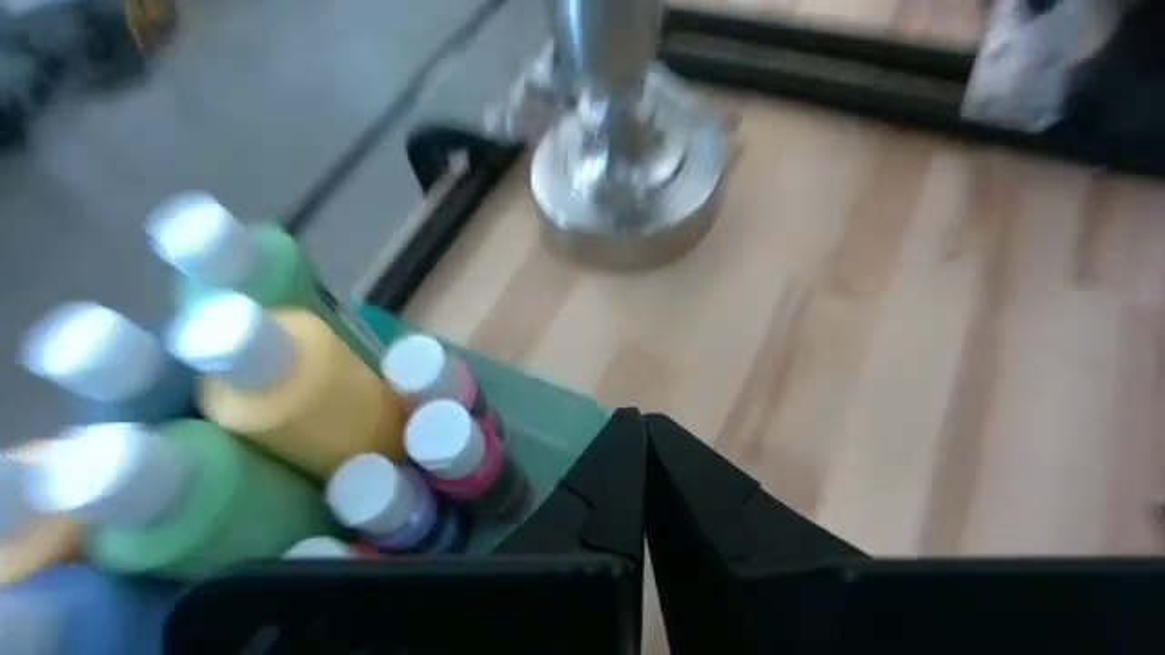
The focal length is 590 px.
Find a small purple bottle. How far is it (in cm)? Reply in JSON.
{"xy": [383, 501], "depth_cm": 21.9}
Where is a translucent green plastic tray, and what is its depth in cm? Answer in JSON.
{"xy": [556, 419], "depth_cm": 29.4}
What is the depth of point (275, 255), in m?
0.23
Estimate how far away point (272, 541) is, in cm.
20.8
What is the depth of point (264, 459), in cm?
20.9
